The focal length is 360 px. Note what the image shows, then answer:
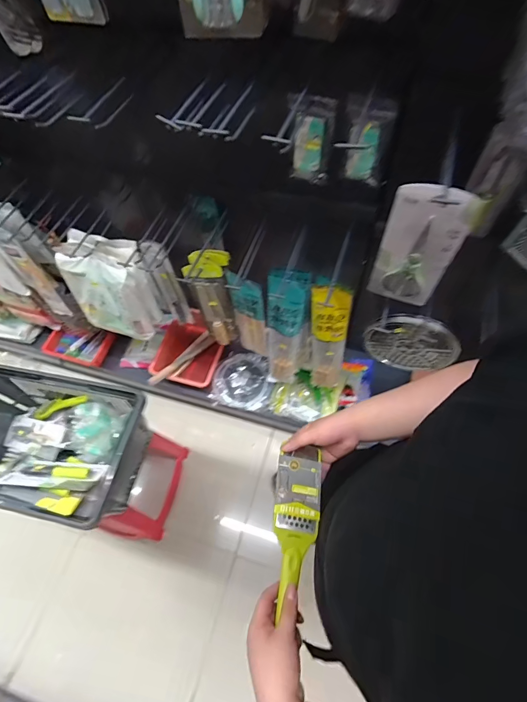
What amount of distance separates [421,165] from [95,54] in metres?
0.76

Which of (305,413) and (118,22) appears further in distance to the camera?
(305,413)

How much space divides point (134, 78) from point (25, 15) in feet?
0.90

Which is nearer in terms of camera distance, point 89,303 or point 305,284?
point 305,284

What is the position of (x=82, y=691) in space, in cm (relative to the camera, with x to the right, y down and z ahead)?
(-67.4, 126.6, 135.5)

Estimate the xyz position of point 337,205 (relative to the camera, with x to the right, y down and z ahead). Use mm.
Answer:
(199, -389, 973)

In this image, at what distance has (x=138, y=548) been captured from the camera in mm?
1419

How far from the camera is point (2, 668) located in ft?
4.37

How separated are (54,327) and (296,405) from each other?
3.631 ft

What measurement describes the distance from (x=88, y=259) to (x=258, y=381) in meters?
0.80

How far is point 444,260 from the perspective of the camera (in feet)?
2.18

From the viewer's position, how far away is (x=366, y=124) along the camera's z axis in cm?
65.0

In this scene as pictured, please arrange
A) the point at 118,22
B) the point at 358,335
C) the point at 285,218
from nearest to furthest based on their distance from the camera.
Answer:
the point at 118,22 < the point at 285,218 < the point at 358,335

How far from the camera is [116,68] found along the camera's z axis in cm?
82.3

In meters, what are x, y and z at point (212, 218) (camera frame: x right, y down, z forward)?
(-0.155, -0.402, 1.104)

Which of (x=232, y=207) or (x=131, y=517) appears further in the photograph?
(x=131, y=517)

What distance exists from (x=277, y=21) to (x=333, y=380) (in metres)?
0.92

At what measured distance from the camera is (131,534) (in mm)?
1298

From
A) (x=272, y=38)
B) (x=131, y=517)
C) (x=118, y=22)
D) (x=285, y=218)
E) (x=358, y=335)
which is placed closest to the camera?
(x=272, y=38)

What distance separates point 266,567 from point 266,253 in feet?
4.18

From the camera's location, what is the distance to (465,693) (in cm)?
36.1

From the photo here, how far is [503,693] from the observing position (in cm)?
35.9

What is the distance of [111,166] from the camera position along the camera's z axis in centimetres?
117.9
